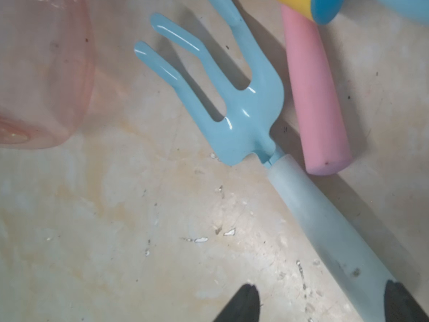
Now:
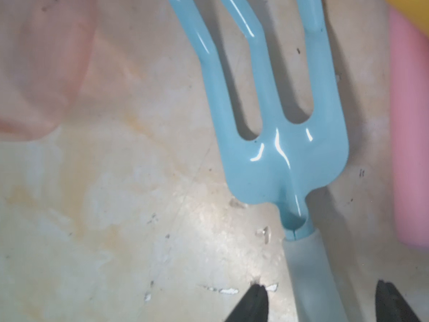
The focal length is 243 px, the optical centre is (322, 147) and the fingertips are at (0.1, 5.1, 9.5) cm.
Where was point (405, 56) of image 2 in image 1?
[292, 29]
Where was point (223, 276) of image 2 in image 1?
[195, 229]
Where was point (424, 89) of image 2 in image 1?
[307, 50]
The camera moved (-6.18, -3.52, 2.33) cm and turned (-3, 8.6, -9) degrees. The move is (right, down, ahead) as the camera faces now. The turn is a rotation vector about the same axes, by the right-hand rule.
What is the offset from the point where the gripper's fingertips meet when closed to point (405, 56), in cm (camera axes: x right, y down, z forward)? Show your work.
In image 1: (292, 29)
Lens distortion: small
Corrected for the turn = (292, 29) rotated by (3, -8.6, 9) degrees = (274, 3)
Disparity in x = 274 - 405 = -131 px
Pixels from centre = 274 - 322 = -48 px
Depth = (focal length * move right - pixels from centre * move ahead) / disparity = (243 * (-6.18) - (-48) * 2.33) / (-131) = (-1501.74 - (-111.84)) / (-131) = -1389.9 / (-131) = 10.6 cm
Right of the camera ≈ 3.6 cm
Down from the camera ≈ -3.7 cm
From the fingertips = (right, down, depth) - fingertips = (3.6, -3.7, 10.6) - (0.1, 5.1, 9.5) = (3.5, -8.8, 1.1) cm
Would closing now pinch that exact spot? no
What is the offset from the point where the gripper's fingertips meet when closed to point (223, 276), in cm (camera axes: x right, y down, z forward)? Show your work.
In image 1: (195, 229)
Lens distortion: small
Corrected for the turn = (195, 229) rotated by (3, -8.6, 9) degrees = (135, 197)
Disparity in x = 135 - 223 = -88 px
Pixels from centre = 135 - 322 = -187 px
Depth = (focal length * move right - pixels from centre * move ahead) / disparity = (243 * (-6.18) - (-187) * 2.33) / (-88) = (-1501.74 - (-435.71)) / (-88) = -1066.03 / (-88) = 12.1 cm
Right of the camera ≈ -4.9 cm
Down from the camera ≈ 5.9 cm
From the fingertips = (right, down, depth) - fingertips = (-4.9, 5.9, 12.1) - (0.1, 5.1, 9.5) = (-5.0, 0.8, 2.6) cm
Would closing now pinch that exact spot? no
